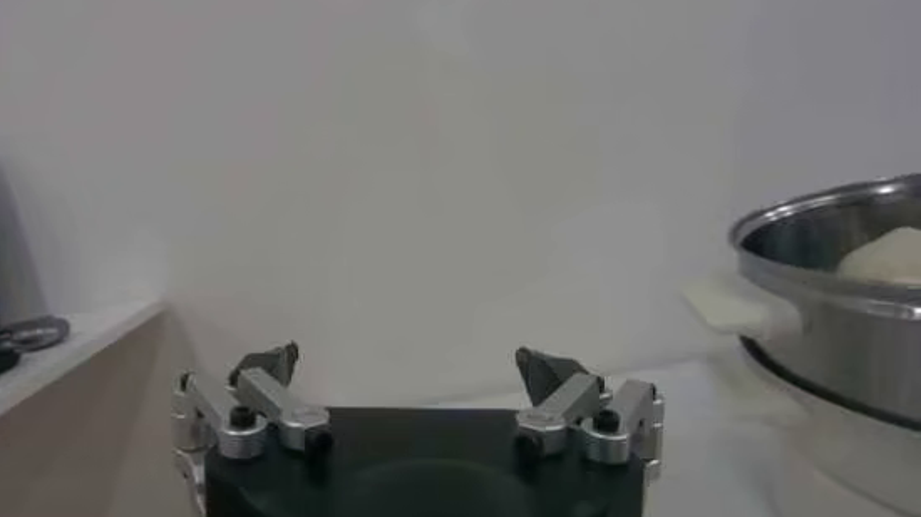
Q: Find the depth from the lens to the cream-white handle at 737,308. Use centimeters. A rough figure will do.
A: approximately 33 centimeters
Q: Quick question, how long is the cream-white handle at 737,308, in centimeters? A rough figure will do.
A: approximately 7 centimeters
